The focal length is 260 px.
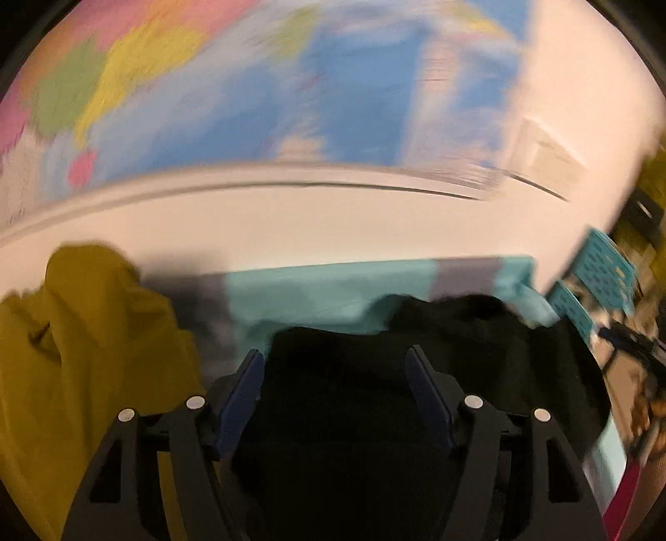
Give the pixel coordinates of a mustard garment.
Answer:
(83,353)

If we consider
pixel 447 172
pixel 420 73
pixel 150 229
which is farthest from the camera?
pixel 447 172

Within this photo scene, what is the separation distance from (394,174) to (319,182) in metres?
0.071

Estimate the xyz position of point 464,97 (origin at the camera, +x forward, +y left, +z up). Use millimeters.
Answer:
(167, -121, 175)

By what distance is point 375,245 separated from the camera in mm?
274

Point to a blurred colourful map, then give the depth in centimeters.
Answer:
[208,83], 11.5 centimeters

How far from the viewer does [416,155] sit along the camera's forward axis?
206mm

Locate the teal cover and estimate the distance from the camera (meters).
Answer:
(316,291), 0.262 meters

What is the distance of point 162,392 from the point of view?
108mm

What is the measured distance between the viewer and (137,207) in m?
0.158

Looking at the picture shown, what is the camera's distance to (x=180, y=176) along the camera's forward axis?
158 millimetres

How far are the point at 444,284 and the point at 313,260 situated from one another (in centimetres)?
18.7

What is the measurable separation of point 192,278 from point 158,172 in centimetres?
10.9

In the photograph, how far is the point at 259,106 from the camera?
0.463 feet

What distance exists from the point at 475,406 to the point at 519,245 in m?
0.432

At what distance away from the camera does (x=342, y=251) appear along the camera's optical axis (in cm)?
26.6

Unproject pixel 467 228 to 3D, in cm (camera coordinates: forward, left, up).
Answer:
(30.0, -17.6, 7.6)

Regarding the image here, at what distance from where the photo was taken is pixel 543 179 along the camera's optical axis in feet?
0.882

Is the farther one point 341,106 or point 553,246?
point 553,246
